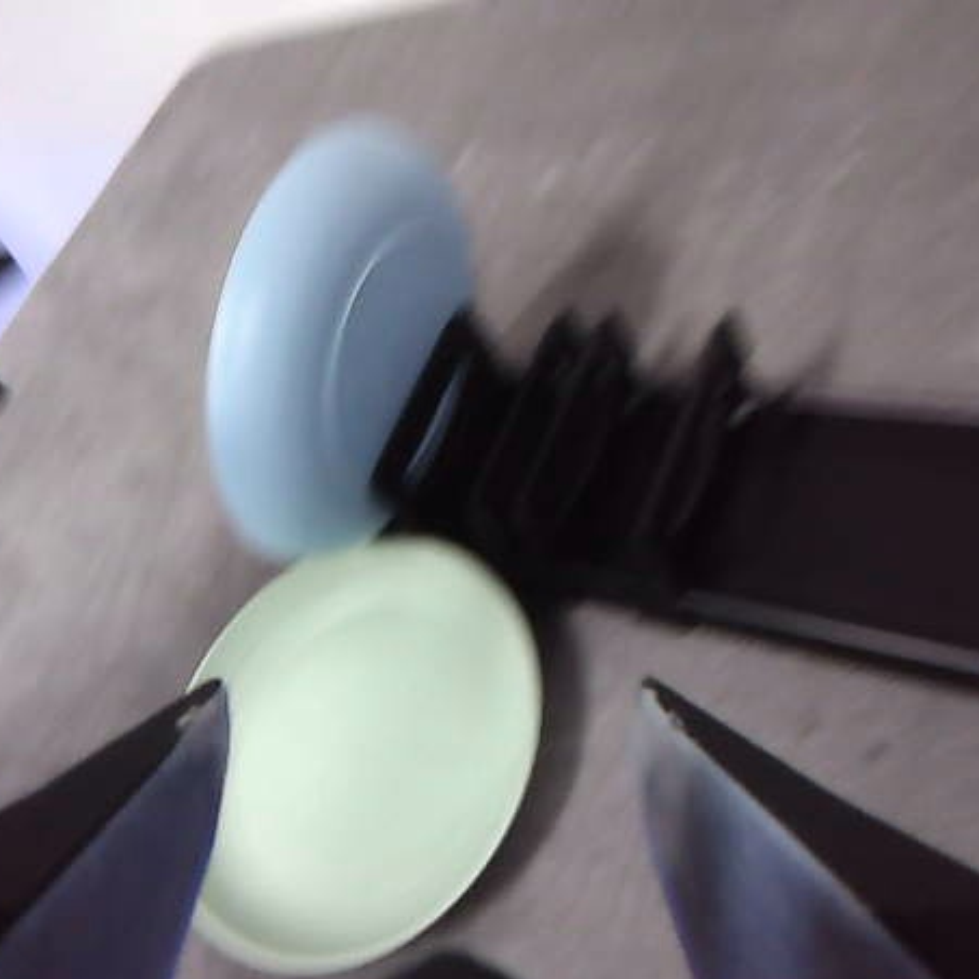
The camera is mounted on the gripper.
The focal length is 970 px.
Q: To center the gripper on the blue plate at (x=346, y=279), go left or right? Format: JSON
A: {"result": "left"}
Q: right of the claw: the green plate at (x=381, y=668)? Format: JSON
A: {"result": false}
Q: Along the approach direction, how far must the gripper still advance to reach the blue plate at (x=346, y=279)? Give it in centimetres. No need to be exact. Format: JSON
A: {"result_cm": 28}
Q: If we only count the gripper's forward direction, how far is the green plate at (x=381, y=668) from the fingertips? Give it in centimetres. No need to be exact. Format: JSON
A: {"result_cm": 31}
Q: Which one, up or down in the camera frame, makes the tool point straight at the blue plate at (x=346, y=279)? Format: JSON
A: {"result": "up"}
